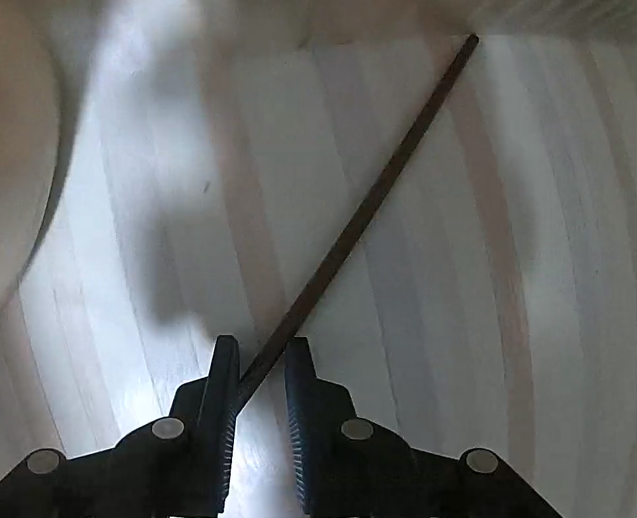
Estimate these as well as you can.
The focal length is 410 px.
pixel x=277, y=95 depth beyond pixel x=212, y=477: 6.9cm
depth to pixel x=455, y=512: 5.8cm
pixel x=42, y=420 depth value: 12.9cm
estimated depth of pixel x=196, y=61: 13.3cm
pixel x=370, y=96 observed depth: 14.1cm
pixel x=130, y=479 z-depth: 5.9cm
